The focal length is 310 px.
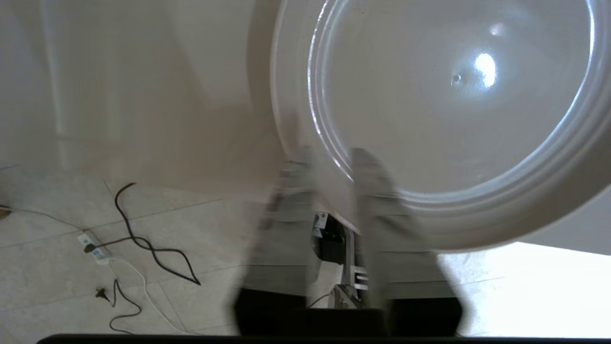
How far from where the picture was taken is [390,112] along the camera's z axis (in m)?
0.182

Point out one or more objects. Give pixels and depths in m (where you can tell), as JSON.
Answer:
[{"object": "floor", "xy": [57, 267], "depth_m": 1.379}, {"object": "black cable", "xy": [152, 249]}, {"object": "white power strip", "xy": [98, 251], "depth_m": 1.328}]

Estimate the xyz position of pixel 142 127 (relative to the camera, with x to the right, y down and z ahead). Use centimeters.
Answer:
(-10.2, -3.0, 19.4)

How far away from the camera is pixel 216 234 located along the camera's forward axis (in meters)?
1.293

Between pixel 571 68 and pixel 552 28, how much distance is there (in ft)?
0.082

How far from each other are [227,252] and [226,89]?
124.0 cm

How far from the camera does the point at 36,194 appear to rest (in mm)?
1240

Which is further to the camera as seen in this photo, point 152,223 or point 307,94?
point 152,223

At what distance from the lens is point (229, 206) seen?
122.9 cm

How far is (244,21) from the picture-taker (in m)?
0.167

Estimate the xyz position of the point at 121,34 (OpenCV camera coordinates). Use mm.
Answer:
(-103, -78, 172)

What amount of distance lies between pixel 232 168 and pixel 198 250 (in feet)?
4.077

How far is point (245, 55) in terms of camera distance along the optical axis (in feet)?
0.571

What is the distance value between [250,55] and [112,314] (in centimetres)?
175.2

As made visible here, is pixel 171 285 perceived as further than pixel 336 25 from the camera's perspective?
Yes

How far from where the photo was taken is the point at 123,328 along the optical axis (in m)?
1.495

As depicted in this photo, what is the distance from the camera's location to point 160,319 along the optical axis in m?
1.494
